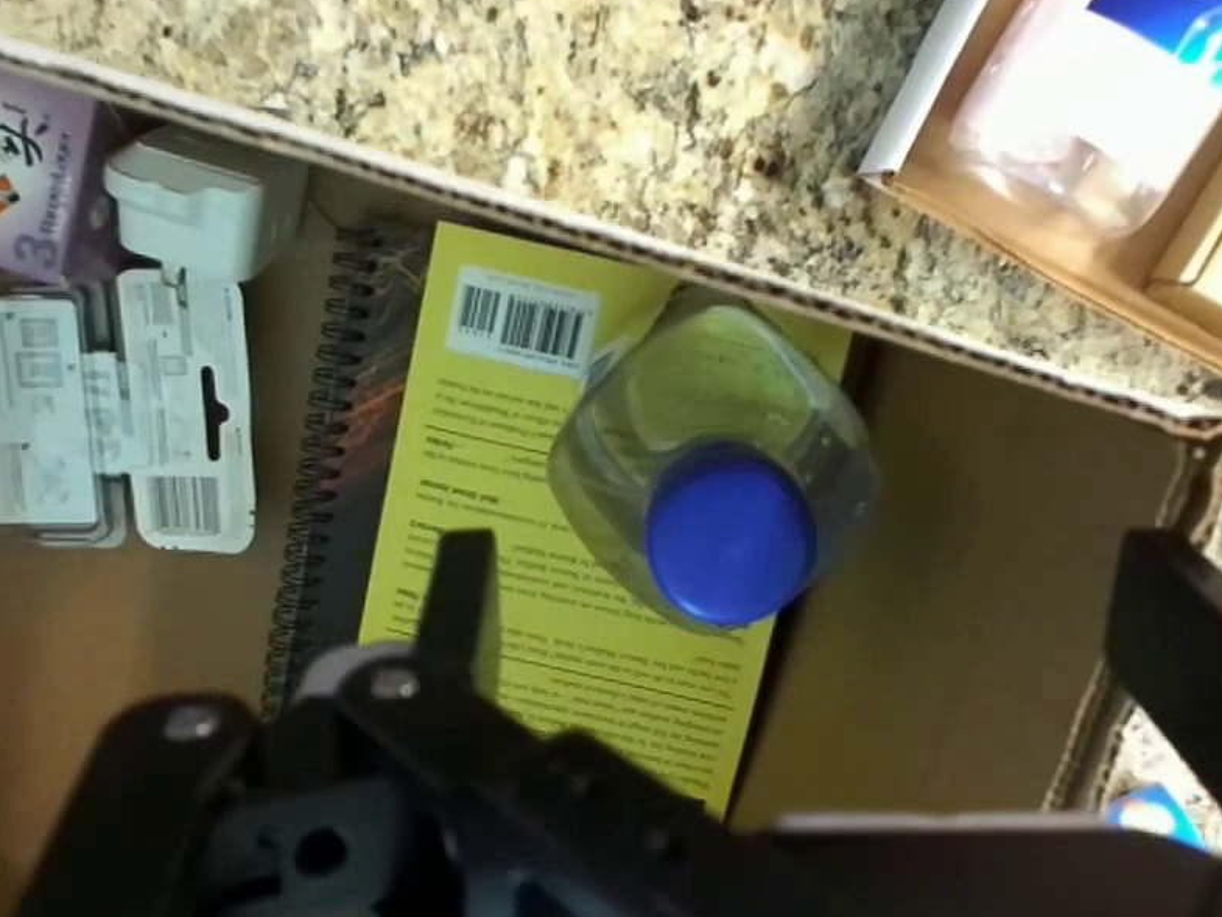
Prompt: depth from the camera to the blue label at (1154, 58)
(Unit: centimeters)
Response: about 31.9 cm

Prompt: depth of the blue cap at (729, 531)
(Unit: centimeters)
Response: about 19.6 cm

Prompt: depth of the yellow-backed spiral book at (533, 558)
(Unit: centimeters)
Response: about 38.5 cm

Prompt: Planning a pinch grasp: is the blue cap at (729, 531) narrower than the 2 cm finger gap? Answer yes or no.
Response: no

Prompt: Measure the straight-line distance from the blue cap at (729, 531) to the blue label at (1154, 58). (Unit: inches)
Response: about 8.7 in

